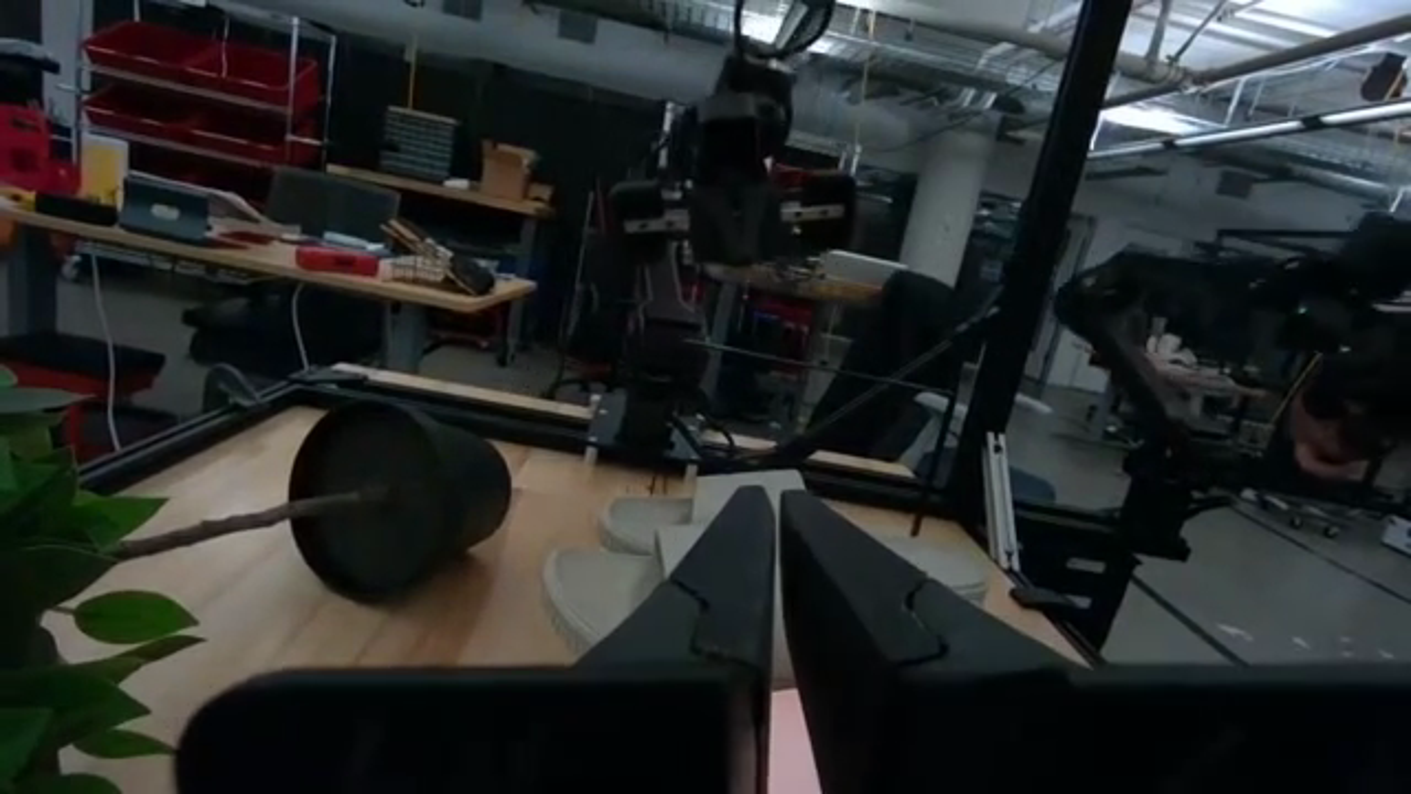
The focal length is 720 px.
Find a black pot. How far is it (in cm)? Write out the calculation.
Position in the image: (375, 548)
Opposite edges: (300, 550), (471, 432)
Apparent span = sqrt((471 - 300)^2 + (550 - 432)^2) = 208 px
Actual span: about 12.7 cm
Depth = focal length * actual span / apparent span = 720 * 12.7 / 208 = 44.0 cm
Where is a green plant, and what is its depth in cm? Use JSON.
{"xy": [67, 526], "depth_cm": 20.8}
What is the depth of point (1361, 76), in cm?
415.3
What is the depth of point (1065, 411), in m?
4.424
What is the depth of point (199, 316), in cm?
271.7
